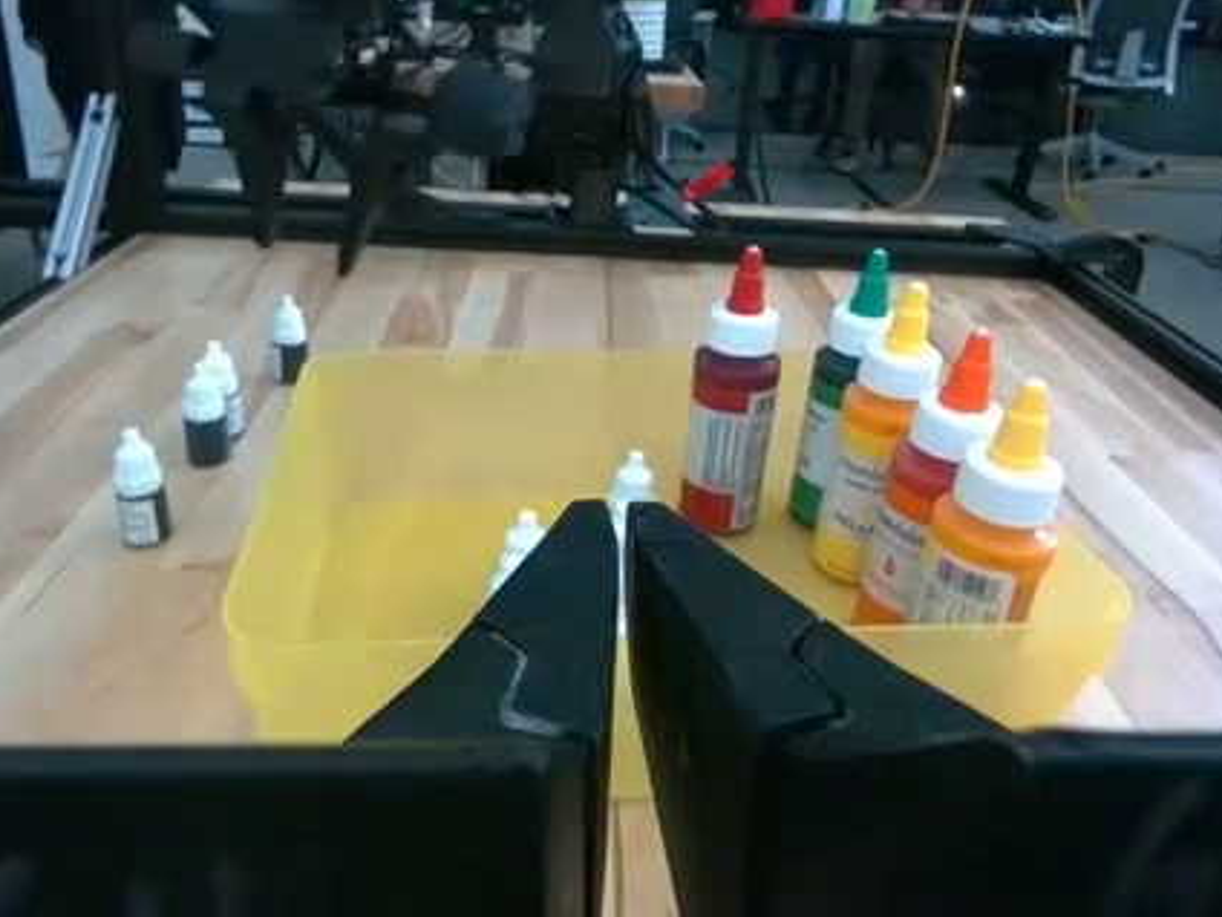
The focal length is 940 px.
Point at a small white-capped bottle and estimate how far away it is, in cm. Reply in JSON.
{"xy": [142, 514], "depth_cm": 37.1}
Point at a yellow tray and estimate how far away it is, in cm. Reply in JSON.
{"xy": [439, 442], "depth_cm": 40.9}
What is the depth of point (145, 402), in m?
0.491
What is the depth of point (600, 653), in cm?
7.0
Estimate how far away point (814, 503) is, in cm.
39.4
